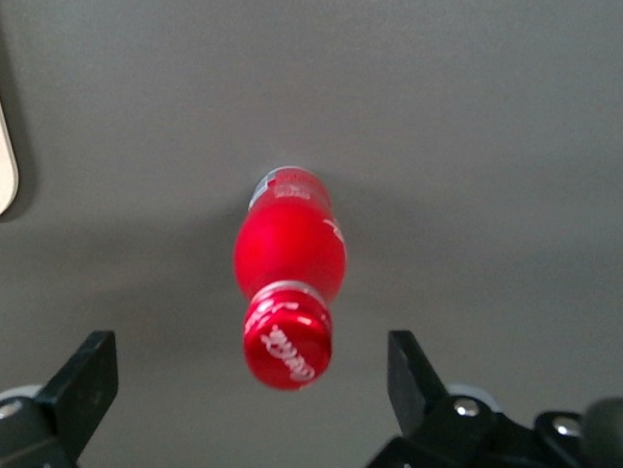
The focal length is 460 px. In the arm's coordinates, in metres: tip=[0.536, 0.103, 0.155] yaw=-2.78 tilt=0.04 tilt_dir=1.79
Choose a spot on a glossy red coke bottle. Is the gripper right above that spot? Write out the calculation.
Glossy red coke bottle: pixel (290, 249)
Spot straight below the gripper: (247, 339)
Error right in the picture ~ 0.015 m
Error up in the picture ~ 0.023 m
Picture right, in the arm's axes = (cos(yaw), sin(yaw)) = (cos(-2.78), sin(-2.78)) = (-0.935, -0.354)
Picture up, in the arm's axes = (-sin(yaw), cos(yaw)) = (0.354, -0.935)
Move = error right * picture right + error up * picture up = 0.015 * (-0.935, -0.354) + 0.023 * (0.354, -0.935) = (-0.006, -0.027) m
Goal = tip + move = (0.536, 0.103) + (-0.006, -0.027) = (0.530, 0.076) m
Length of the move = sqrt((-0.006)**2 + (-0.027)**2) = 0.028 m
Lined up (within 0.02 m)? 0.028 >= 0.02, so no
